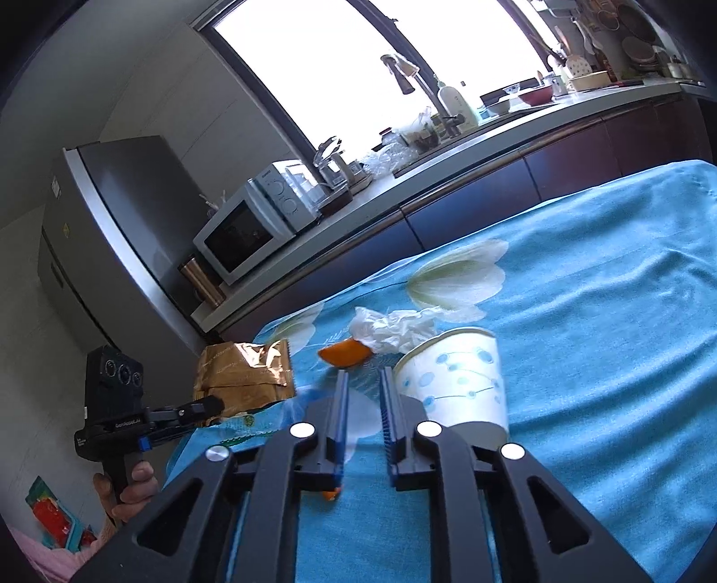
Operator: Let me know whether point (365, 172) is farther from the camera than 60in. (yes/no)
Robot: No
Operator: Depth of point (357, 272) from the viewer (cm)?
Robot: 69.5cm
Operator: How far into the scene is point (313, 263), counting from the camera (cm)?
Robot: 69.5cm
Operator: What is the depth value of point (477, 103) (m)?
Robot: 0.805m
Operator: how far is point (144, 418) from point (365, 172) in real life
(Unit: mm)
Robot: 1068mm
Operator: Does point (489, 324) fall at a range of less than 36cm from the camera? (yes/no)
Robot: Yes
